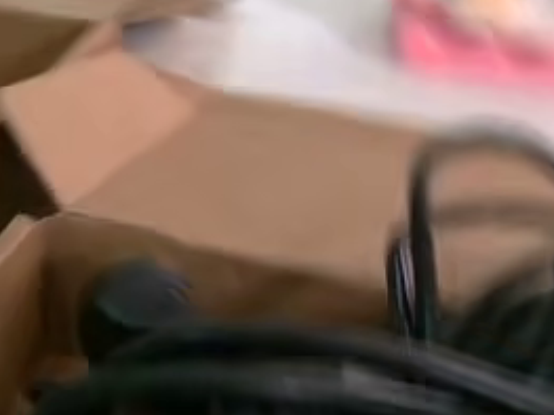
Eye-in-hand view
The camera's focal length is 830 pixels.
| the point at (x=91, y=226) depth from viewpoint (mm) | 264 |
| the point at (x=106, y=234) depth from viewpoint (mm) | 264 |
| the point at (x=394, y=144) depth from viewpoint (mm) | 405 |
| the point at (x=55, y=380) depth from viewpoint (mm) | 264 |
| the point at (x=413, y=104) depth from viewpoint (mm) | 489 |
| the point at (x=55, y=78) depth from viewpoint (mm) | 327 |
